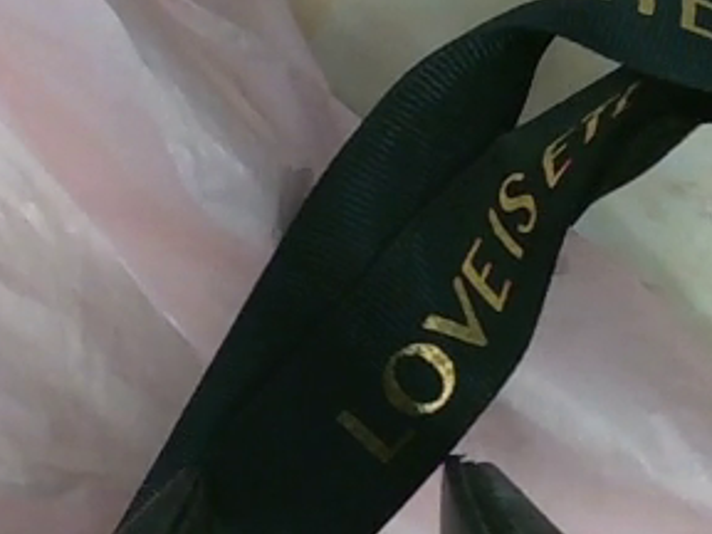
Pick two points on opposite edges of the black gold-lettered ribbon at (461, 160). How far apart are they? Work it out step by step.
Actual size ~ 3.0 cm
Endpoints: (387, 96), (559, 245)
Size in pixels = sqrt((559 - 387)**2 + (245 - 96)**2) = 228 px
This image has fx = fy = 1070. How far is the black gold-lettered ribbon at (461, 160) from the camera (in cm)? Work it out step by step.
Depth = focal length * actual size / size in pixels = 1070 * 3.0 / 228 = 14.1 cm
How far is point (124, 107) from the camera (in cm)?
14.4
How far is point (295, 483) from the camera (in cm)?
14.2
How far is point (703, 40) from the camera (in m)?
0.141
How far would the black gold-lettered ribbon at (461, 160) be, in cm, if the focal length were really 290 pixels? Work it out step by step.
Depth = focal length * actual size / size in pixels = 290 * 3.0 / 228 = 3.8 cm
